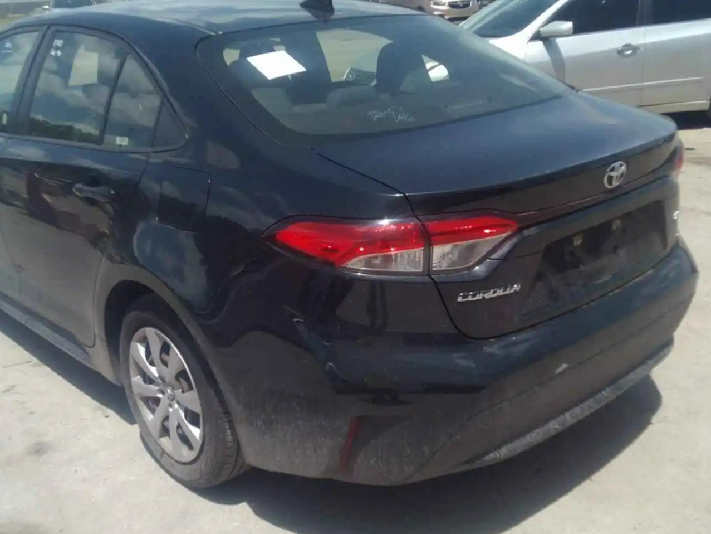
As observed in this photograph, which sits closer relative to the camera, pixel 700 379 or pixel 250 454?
pixel 250 454

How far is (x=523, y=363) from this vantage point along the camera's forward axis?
279 centimetres

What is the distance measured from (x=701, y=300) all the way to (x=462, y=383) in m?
2.89

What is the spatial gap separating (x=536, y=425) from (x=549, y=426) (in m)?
0.07

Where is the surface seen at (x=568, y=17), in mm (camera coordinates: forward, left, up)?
(9210, -2131, 2489)

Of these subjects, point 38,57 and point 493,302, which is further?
point 38,57

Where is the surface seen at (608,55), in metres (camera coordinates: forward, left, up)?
(9.09, -2.50, 2.08)

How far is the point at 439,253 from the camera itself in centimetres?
265

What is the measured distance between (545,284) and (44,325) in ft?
8.05

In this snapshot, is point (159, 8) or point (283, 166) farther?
point (159, 8)

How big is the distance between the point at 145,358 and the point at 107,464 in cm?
56

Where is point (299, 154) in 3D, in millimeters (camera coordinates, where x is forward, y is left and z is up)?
(2909, 180, 360)

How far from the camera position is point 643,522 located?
319 centimetres

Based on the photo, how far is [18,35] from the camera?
436cm

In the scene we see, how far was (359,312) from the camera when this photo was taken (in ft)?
8.72

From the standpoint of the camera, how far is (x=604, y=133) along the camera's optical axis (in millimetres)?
3235

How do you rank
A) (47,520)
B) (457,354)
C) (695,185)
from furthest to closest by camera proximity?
(695,185)
(47,520)
(457,354)

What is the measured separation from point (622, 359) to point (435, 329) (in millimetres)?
901

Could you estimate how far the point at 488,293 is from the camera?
2.72m

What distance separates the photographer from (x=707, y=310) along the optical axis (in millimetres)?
4934

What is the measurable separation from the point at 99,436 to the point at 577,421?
2.08 meters

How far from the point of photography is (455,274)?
8.76 feet

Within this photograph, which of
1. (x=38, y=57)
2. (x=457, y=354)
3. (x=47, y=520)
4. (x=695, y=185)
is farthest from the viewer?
(x=695, y=185)
